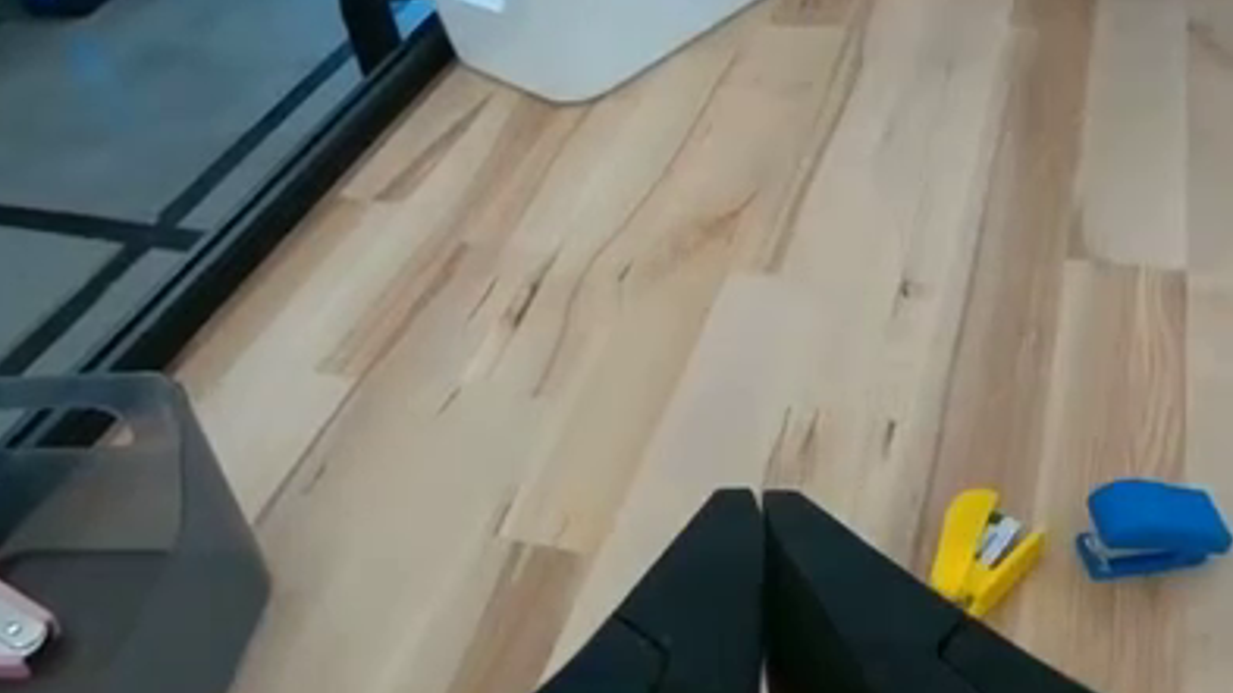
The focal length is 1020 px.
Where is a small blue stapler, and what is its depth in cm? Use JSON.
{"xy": [1159, 528], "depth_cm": 28.7}
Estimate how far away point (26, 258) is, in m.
2.128
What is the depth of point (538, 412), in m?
0.388
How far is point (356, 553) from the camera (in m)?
0.351
